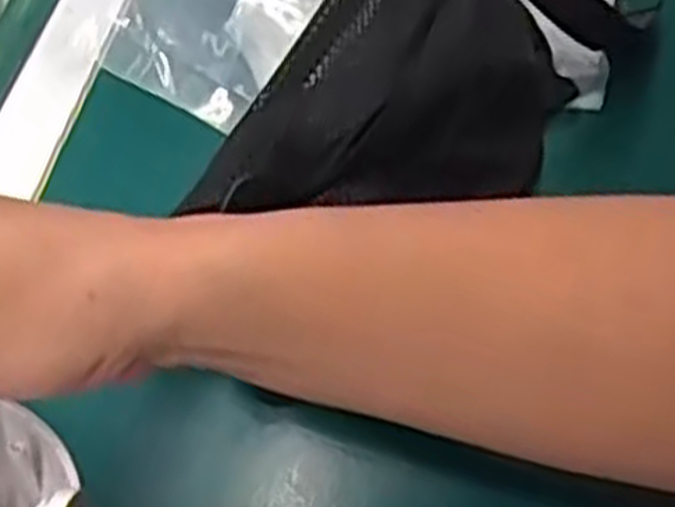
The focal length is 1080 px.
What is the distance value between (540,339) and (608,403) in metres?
0.035

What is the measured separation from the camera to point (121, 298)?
30.9cm

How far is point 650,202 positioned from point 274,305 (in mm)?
128

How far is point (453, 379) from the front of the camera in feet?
1.130

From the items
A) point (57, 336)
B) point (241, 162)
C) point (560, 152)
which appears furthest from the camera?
point (560, 152)

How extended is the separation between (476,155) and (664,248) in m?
0.190

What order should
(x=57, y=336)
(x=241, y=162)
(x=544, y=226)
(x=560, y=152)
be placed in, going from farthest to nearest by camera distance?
1. (x=560, y=152)
2. (x=241, y=162)
3. (x=544, y=226)
4. (x=57, y=336)

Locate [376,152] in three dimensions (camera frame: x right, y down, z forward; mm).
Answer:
(18, -46, 499)

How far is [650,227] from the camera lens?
1.140 ft

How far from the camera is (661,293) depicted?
33.5 centimetres

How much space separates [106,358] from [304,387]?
0.225 ft

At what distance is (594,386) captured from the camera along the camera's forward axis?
13.64 inches

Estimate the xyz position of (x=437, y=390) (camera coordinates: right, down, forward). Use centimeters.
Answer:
(3.2, 4.4, 34.8)

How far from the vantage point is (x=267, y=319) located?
1.067ft

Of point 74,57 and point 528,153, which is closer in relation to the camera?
point 528,153

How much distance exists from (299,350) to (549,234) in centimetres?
8.8

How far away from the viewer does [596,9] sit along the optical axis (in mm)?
538

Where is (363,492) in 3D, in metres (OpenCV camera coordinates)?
(0.011, 0.099, 0.450)

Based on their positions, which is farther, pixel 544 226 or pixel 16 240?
pixel 544 226

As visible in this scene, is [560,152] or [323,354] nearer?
[323,354]

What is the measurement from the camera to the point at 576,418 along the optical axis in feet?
1.159

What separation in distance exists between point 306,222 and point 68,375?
8.5 cm

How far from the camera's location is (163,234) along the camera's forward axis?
1.070 feet
